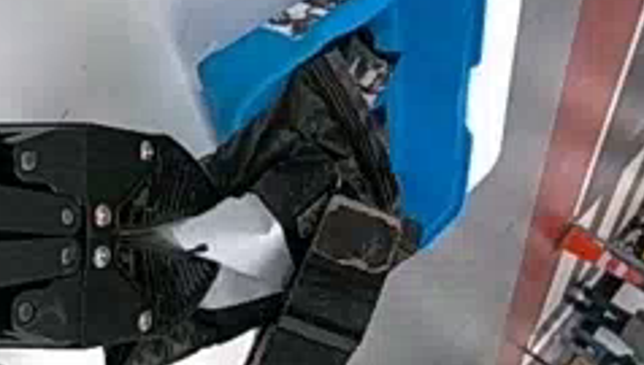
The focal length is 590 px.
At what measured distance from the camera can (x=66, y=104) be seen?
1.159ft

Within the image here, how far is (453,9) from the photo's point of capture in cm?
46.2

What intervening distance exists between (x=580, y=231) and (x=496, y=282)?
1.07 m

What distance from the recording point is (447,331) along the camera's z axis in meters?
3.77

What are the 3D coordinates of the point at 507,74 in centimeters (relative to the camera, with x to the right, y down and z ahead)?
(23.1, -13.4, 71.6)

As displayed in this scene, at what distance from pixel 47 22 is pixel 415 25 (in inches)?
11.07

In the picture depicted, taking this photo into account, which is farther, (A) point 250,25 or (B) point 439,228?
(B) point 439,228

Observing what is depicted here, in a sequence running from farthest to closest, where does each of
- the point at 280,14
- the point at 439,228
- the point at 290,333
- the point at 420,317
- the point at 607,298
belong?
1. the point at 607,298
2. the point at 420,317
3. the point at 439,228
4. the point at 280,14
5. the point at 290,333

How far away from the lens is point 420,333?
3418 mm

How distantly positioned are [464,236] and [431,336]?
0.82 metres

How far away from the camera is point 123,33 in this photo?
1.166 ft

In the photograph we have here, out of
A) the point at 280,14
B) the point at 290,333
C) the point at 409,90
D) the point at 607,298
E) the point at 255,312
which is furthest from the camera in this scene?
the point at 607,298

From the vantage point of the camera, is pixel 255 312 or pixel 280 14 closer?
pixel 255 312

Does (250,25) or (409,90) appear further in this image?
(409,90)

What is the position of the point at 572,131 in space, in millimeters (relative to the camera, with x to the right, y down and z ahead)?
(1557, -324, 3508)

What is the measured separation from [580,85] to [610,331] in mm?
3691

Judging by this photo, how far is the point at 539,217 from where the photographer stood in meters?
3.94

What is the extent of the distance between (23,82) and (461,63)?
1.058 feet

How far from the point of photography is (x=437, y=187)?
611 mm

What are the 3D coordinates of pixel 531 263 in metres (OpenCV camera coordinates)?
(1.641, 0.632, 4.377)

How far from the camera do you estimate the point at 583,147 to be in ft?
12.51

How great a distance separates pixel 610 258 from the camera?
4.54m

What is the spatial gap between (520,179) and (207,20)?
3.14 meters
